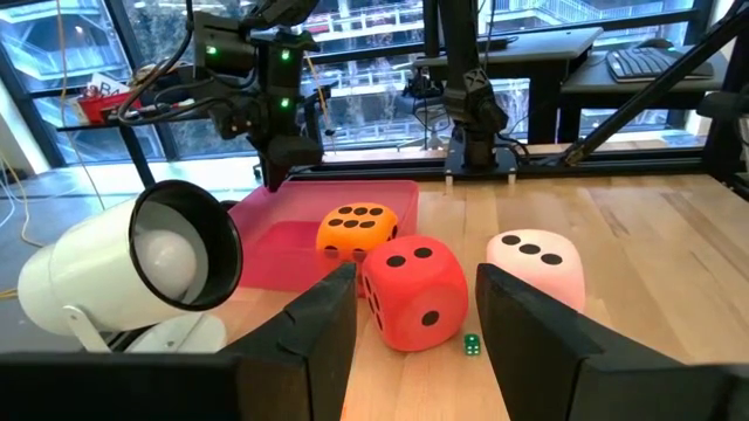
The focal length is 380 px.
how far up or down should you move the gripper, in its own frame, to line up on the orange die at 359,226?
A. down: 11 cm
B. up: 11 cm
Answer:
A
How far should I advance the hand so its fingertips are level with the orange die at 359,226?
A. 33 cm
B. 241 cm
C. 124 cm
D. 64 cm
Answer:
A
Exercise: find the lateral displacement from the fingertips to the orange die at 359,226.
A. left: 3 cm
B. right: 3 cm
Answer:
A
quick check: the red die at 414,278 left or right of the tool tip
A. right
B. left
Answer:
A
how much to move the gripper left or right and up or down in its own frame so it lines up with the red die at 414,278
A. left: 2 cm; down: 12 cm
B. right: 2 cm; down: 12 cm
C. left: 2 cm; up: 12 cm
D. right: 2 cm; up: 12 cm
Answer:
B
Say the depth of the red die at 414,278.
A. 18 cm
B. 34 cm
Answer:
B
